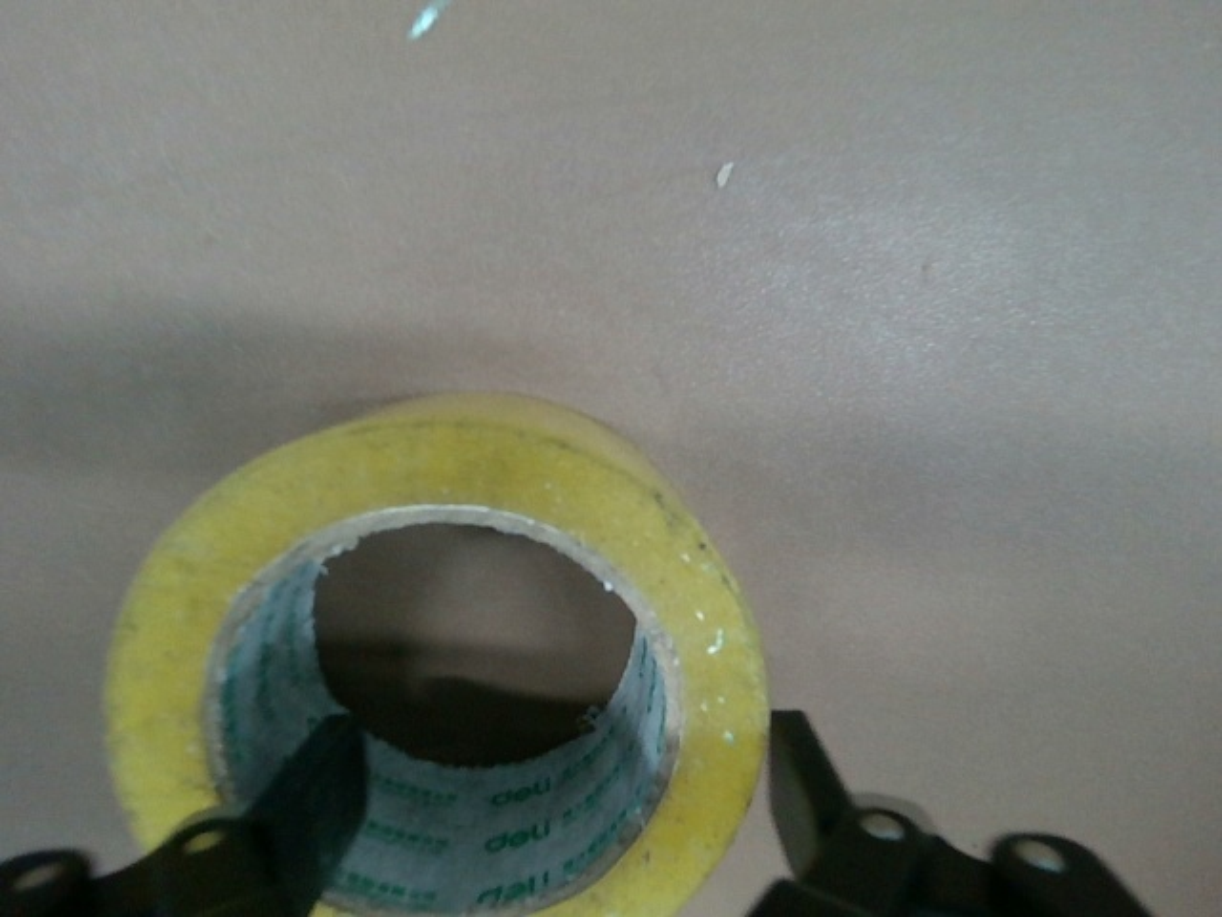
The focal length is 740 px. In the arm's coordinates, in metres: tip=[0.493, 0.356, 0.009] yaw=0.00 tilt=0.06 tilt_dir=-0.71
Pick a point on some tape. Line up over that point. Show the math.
Tape: pixel (613, 822)
Going straight down, the gripper lands at: (567, 712)
Gap right in the picture ≈ 0.009 m
Gap up in the picture ≈ -0.006 m
Picture right, in the arm's axes = (cos(yaw), sin(yaw)) = (cos(0.00), sin(0.00)) = (1.000, 0.000)
Picture up, in the arm's axes = (-sin(yaw), cos(yaw)) = (0.000, 1.000)
Move = gap right * picture right + gap up * picture up = 0.009 * (1.000, 0.000) + (-0.006) * (0.000, 1.000) = (0.009, -0.006) m
Target = tip + move = (0.493, 0.356) + (0.009, -0.006) = (0.502, 0.350) m
Length of the move = sqrt(0.009^2 + (-0.006)^2) = 0.011 m
Lined up before moving (within 0.02 m)? 0.011 < 0.02, so yes
